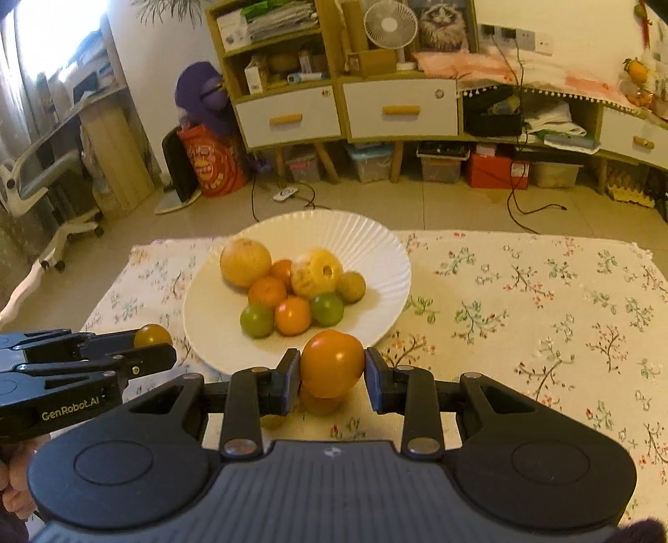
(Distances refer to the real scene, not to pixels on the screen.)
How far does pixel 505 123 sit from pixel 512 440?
3.446 ft

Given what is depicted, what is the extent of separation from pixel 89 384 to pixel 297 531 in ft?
0.410

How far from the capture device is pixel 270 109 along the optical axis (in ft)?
3.109

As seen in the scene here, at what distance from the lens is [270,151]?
1.103 m

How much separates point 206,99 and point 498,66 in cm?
104.7

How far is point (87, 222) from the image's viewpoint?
54.98 inches

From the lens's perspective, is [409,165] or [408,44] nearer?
[408,44]

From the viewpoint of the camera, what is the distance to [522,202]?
0.892m

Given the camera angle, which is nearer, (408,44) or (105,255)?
(408,44)

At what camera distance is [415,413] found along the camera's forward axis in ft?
0.230

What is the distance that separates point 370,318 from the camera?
0.801 feet

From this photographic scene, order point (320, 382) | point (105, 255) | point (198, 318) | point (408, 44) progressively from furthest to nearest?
1. point (105, 255)
2. point (408, 44)
3. point (198, 318)
4. point (320, 382)

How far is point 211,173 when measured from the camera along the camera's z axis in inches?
48.33

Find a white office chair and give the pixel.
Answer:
(46, 184)

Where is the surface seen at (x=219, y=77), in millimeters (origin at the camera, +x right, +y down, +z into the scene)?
(-437, -807, 961)

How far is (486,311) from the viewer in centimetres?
25.3

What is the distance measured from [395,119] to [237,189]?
0.757 m

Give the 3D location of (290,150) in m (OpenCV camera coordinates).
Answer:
(-0.156, -0.512, 1.110)
